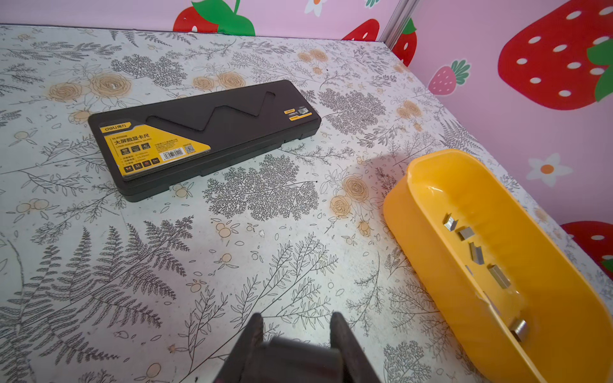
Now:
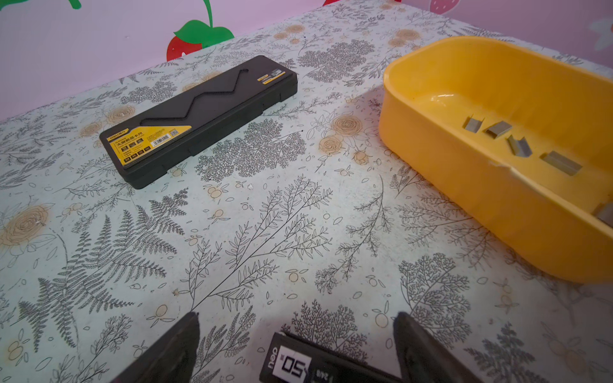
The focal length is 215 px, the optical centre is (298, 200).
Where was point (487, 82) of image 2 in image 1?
[467, 192]
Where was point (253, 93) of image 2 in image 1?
[278, 127]
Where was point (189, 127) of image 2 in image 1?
[207, 148]
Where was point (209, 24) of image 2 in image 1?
[233, 9]
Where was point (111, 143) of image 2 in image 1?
[107, 137]
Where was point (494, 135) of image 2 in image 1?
[462, 238]
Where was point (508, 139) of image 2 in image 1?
[470, 244]
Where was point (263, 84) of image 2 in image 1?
[289, 119]
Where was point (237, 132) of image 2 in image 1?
[252, 162]
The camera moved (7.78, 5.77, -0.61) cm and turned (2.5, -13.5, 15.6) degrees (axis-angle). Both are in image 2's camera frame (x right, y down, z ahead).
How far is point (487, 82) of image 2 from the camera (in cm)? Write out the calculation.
Same point in image 1: (467, 192)
Lens distortion: small, but non-square pixels can throw off triangulation
Depth by eye ≈ 25.6 cm
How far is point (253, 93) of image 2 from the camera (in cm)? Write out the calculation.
Same point in image 1: (278, 127)
Lens distortion: small, but non-square pixels can throw off triangulation
Depth by eye ≈ 28.1 cm
